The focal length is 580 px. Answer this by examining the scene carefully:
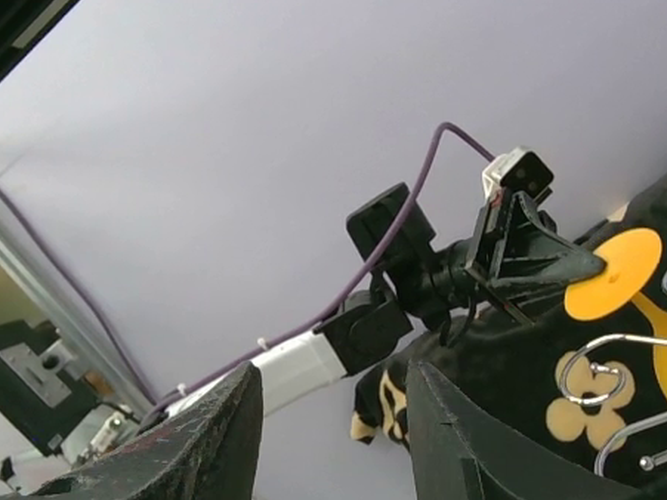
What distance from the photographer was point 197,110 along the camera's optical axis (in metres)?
0.825

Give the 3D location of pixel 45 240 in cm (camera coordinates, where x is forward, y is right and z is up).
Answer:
(89.8, -44.1, 1.4)

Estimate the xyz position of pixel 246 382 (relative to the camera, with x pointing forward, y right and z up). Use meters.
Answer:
(0.124, -0.019, -0.029)

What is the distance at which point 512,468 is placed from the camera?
78mm

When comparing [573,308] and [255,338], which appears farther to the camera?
[255,338]

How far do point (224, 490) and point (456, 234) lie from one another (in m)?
0.746

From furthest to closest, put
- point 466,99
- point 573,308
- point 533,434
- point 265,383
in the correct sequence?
point 466,99, point 533,434, point 265,383, point 573,308

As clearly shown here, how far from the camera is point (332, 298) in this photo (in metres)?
0.857

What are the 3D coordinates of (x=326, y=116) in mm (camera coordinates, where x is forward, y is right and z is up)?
(804, -10, 181)

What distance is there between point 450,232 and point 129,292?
19.43 inches

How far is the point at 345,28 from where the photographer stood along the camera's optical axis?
0.777 metres

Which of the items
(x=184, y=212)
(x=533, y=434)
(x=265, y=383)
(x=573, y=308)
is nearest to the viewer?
(x=573, y=308)

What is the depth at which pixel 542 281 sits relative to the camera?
1.373 feet

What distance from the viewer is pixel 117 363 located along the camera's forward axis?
2.964 feet

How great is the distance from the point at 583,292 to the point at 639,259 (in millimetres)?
44

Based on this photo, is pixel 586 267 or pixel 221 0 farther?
pixel 221 0

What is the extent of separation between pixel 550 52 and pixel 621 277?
0.474m

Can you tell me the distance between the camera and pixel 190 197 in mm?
853

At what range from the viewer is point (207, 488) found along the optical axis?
85 millimetres

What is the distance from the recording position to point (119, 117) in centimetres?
84.2

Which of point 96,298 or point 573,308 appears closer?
point 573,308

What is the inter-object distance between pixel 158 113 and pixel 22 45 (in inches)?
102.74

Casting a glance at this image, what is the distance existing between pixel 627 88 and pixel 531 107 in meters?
0.122
